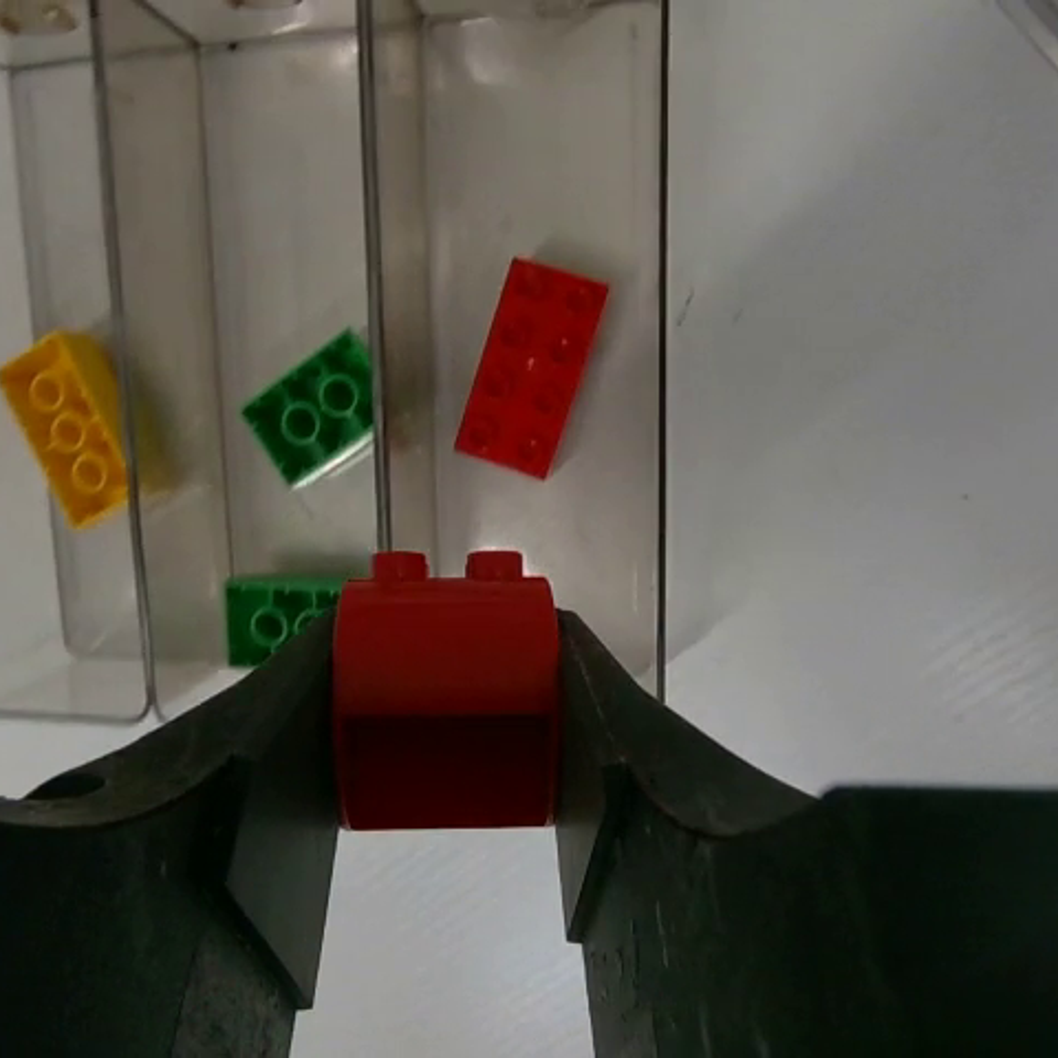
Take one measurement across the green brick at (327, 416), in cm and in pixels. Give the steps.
True size: about 3.4 cm
Endpoints: (294, 371), (353, 451)
Size in the image = sqrt((353 - 294)^2 + (451 - 371)^2) = 99 px
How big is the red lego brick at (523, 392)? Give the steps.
True size: about 6.2 cm
Endpoints: (501, 463), (562, 272)
Size in the image = sqrt((562 - 501)^2 + (463 - 272)^2) = 201 px
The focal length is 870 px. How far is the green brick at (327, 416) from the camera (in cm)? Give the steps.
Depth = focal length * true size / size in the image = 870 * 3.4 / 99 = 29.9 cm
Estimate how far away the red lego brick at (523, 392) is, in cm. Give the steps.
Depth = focal length * true size / size in the image = 870 * 6.2 / 201 = 26.8 cm
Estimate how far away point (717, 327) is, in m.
0.280
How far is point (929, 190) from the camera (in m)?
0.263
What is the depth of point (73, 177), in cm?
31.3
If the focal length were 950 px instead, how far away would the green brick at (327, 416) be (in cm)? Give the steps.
Depth = focal length * true size / size in the image = 950 * 3.4 / 99 = 32.6 cm
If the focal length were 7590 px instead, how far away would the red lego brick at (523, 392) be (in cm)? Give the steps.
Depth = focal length * true size / size in the image = 7590 * 6.2 / 201 = 234.1 cm
